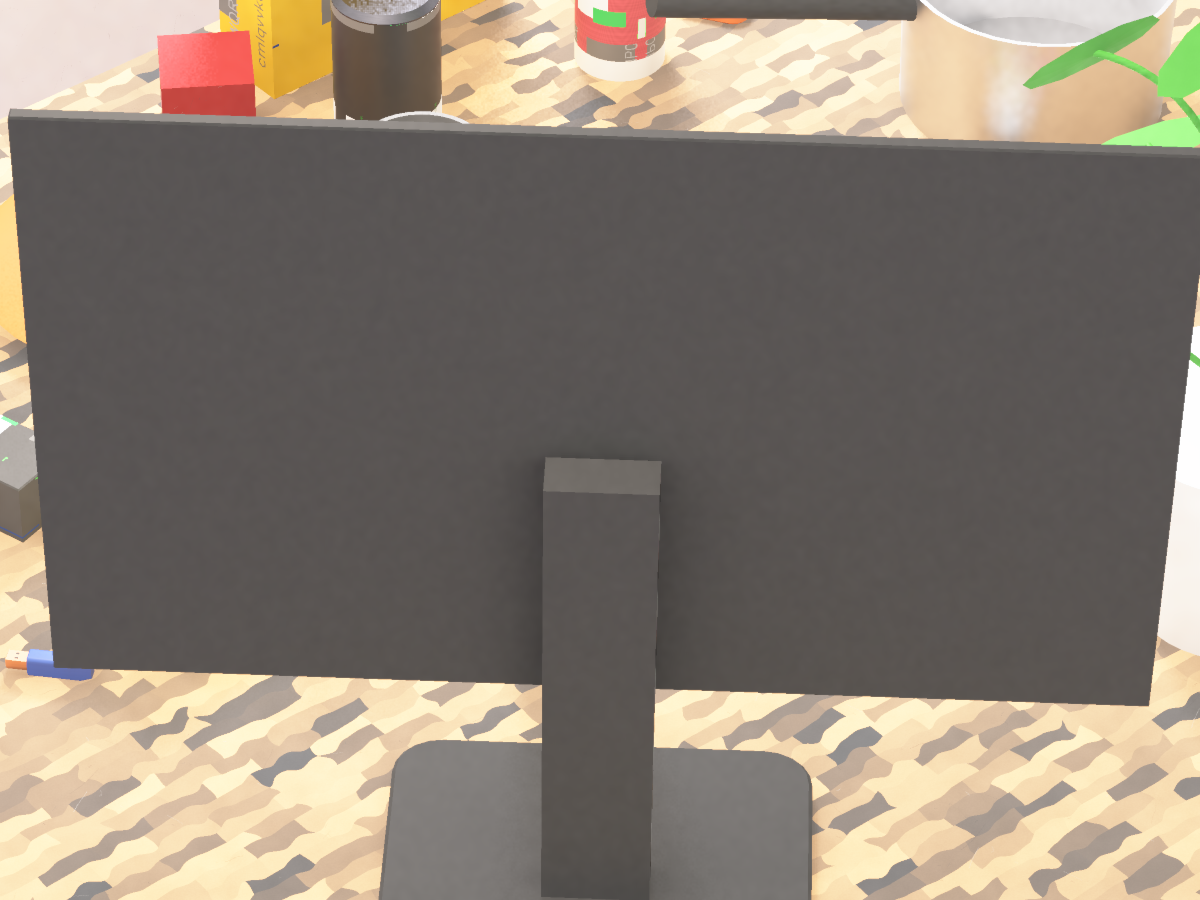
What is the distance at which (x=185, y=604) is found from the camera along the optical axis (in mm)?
2308

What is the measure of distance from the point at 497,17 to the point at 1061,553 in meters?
0.864

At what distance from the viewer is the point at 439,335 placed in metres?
2.194

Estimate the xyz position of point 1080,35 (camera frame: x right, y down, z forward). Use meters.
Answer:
(0.306, -0.264, 2.996)

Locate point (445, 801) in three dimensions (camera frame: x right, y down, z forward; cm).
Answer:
(-8.0, 18.2, 244.3)

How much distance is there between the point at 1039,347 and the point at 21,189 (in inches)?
18.70

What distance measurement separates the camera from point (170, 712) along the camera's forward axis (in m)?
2.507

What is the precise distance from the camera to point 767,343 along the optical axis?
2189 mm

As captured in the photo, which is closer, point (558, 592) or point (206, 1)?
point (558, 592)

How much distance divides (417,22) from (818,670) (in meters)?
0.643

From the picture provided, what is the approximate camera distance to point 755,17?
2.845 metres

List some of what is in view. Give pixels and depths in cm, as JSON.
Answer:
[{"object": "can", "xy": [385, 57], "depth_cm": 281.1}]

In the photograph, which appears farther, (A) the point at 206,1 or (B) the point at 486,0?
(A) the point at 206,1

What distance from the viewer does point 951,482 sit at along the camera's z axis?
2238mm

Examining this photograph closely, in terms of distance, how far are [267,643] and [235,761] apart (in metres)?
0.173

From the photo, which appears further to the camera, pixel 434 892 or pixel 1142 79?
pixel 1142 79

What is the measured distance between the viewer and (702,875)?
2.403 m

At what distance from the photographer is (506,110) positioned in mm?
2932
